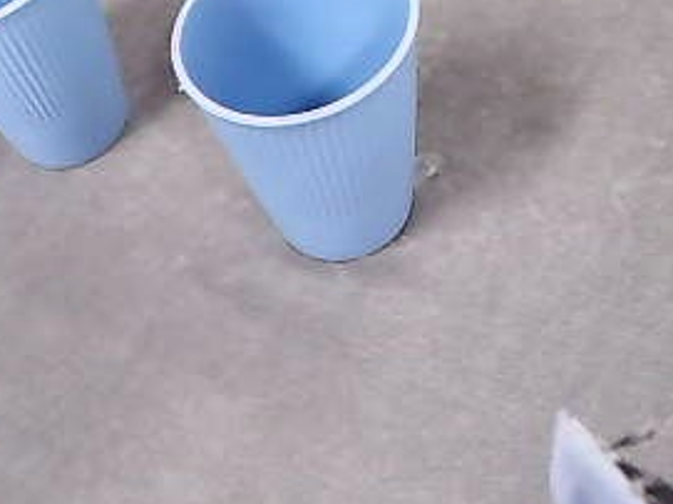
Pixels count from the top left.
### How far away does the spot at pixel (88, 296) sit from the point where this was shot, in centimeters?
45.9 cm

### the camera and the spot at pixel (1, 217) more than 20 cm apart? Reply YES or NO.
YES

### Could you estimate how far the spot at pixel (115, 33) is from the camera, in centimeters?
53.3 cm

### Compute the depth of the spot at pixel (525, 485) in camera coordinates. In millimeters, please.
390 mm

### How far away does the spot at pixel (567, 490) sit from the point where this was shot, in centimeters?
13.4 cm

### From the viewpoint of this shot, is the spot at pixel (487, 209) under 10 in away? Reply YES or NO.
NO

